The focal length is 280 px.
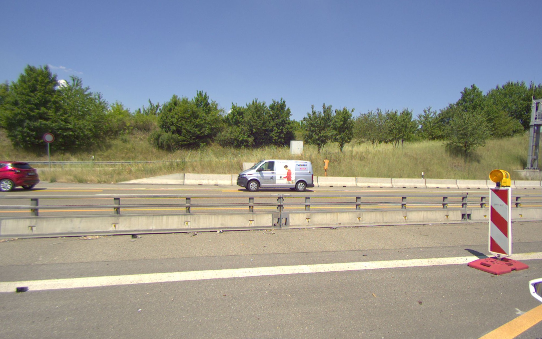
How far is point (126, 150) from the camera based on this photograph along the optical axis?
35.1 meters

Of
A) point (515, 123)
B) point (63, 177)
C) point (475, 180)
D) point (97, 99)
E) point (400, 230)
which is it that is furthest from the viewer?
point (515, 123)

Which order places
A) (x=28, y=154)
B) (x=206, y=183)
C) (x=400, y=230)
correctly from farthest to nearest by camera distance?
1. (x=28, y=154)
2. (x=206, y=183)
3. (x=400, y=230)

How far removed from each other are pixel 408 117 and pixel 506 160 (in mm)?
12310

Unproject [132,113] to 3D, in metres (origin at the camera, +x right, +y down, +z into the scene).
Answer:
(-21.70, -8.54, 42.81)

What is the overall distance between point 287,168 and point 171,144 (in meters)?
24.9

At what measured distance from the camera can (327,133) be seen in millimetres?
29663

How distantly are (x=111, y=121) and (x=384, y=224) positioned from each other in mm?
39320

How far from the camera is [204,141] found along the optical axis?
4106 cm

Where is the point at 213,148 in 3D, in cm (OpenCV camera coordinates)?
(-870, -319, 4032)

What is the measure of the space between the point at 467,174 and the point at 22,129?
48.3 meters

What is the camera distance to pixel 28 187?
44.4 ft

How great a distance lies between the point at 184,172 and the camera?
77.9 ft

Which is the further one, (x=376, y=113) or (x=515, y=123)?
(x=515, y=123)

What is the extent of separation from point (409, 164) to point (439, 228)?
24.9m

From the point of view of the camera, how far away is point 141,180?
19767mm

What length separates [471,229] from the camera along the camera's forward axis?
712cm

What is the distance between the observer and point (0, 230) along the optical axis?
17.8ft

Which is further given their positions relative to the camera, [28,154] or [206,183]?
[28,154]

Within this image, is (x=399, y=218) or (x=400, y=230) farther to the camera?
(x=399, y=218)

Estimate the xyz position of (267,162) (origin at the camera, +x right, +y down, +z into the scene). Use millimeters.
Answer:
(-496, -834, 26201)

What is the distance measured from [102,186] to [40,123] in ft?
67.6

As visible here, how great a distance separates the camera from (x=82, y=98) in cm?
3452
